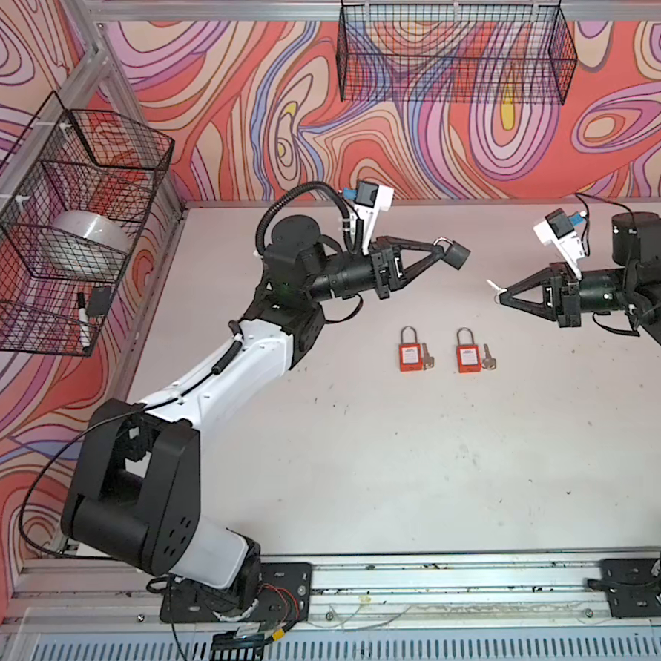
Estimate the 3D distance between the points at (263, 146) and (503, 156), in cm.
52.0
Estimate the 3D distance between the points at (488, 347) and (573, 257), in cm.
33.0
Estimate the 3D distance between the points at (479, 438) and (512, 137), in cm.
62.3
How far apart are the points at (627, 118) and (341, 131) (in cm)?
60.0
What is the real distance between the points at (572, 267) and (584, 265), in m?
0.445
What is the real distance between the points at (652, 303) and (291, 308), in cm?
42.6
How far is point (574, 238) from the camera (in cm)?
72.0
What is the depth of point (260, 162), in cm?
118.9
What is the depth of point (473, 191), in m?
1.265
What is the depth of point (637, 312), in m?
0.648
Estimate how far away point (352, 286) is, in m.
0.694
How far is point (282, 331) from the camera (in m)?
0.607
